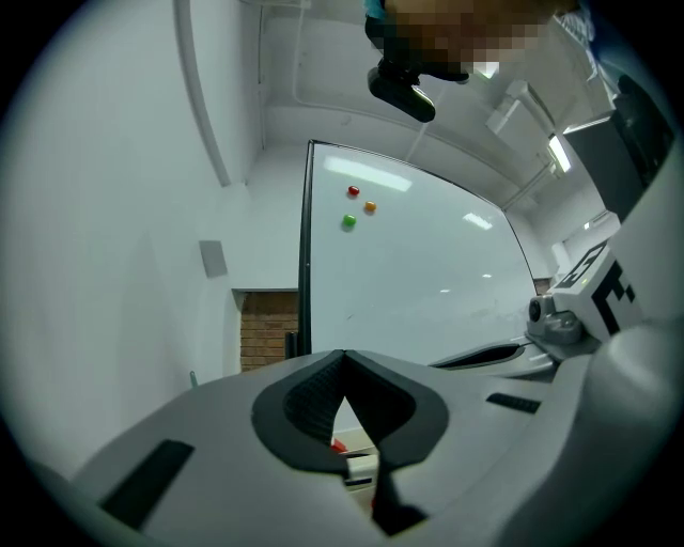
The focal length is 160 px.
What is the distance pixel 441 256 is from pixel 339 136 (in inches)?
74.51

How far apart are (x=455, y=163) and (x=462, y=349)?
267.1 centimetres

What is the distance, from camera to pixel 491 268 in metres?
0.44

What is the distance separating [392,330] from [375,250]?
0.532 feet

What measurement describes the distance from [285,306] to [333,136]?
1.84 meters

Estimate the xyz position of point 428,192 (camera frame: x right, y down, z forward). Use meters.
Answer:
(0.291, -0.276, 0.482)

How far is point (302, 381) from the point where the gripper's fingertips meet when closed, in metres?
0.06

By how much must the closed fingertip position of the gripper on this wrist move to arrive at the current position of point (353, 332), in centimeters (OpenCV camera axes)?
(0.9, 4.6, 14.7)

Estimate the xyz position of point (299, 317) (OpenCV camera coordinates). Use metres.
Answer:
(-0.068, 0.070, 0.244)

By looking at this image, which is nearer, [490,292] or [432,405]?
[432,405]

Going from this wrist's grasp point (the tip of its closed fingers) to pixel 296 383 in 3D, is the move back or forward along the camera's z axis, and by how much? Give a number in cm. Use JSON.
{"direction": "back", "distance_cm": 5.1}

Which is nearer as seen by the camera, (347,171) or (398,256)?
(398,256)

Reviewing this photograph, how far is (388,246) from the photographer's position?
342mm

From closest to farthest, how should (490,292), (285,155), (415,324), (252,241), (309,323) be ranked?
(309,323)
(415,324)
(490,292)
(252,241)
(285,155)

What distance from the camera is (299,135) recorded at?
143.3 cm

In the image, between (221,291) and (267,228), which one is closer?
(221,291)

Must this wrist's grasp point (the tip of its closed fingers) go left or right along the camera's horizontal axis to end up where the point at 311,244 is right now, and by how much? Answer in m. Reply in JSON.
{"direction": "left", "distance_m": 0.067}

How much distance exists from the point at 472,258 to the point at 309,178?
524mm

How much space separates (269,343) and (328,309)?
0.91 metres

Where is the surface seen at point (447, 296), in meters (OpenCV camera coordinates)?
(0.243, 0.054, 0.335)

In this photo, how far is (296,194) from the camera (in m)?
1.23

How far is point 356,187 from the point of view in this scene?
1.236ft

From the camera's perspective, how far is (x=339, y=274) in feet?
0.95

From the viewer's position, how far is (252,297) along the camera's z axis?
3.365 ft

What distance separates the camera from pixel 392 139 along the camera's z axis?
1.53 meters

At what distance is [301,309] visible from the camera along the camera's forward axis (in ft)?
0.82

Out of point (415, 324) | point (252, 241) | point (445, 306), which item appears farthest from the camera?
point (252, 241)
